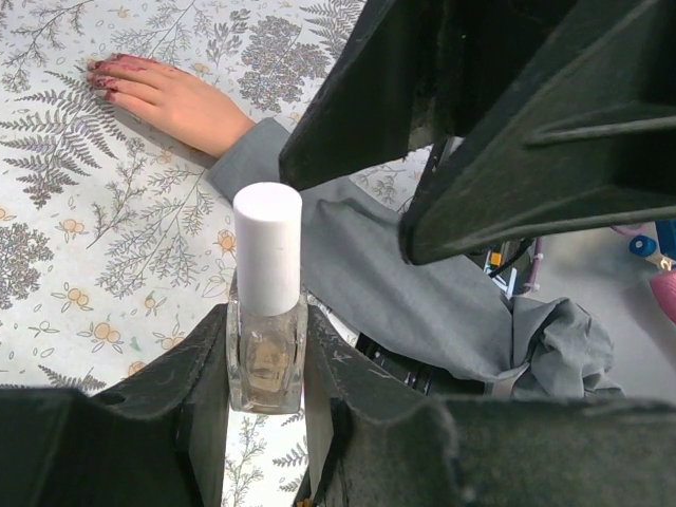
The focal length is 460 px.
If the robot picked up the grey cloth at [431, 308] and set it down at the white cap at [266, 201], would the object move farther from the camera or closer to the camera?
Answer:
closer
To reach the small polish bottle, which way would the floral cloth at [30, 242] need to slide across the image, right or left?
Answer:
right
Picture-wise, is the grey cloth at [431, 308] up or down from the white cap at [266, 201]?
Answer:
down
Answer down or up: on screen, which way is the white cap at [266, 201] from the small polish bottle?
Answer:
up
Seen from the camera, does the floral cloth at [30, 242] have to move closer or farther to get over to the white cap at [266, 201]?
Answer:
closer
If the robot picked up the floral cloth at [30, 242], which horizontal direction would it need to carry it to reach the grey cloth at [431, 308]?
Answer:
right
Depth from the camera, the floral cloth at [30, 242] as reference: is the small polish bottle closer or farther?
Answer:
closer
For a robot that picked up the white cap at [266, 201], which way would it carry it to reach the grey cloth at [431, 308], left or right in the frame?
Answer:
right
